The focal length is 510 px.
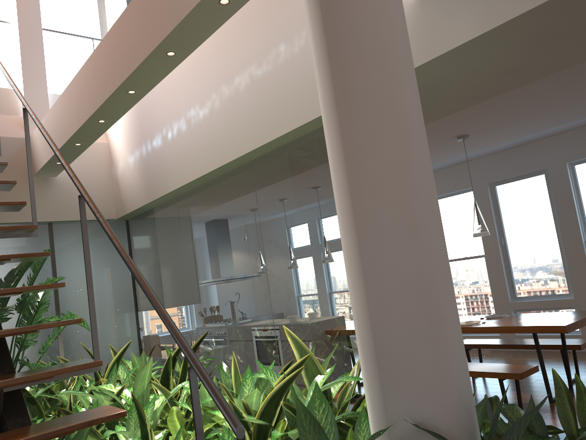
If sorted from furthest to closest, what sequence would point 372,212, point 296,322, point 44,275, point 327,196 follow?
point 44,275, point 296,322, point 327,196, point 372,212

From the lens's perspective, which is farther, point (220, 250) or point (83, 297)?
point (83, 297)

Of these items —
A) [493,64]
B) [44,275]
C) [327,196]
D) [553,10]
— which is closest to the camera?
[553,10]

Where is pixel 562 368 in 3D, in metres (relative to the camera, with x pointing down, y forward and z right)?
(1.63, 5.59, 2.97)

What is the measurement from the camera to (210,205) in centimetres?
411

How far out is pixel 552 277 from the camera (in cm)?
661

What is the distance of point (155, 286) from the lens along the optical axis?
195 inches

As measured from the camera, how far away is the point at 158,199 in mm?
4581

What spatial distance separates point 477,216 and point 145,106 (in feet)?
10.7

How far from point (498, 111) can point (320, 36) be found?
10.2ft

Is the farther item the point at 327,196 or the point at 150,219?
the point at 150,219

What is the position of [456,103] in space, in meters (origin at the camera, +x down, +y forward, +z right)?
(-0.69, 2.99, 0.96)

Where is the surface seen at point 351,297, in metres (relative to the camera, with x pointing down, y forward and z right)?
(0.25, 1.62, 0.19)

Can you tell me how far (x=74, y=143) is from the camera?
4070mm

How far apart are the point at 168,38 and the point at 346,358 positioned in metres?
2.03

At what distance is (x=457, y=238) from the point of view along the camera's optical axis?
7.70 meters

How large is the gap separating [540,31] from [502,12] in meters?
0.25

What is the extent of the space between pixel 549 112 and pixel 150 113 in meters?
3.58

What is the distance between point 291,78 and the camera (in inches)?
120

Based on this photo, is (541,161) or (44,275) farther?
(541,161)

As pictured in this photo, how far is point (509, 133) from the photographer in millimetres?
5122

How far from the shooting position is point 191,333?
4.43 meters

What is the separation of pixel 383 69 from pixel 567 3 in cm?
93
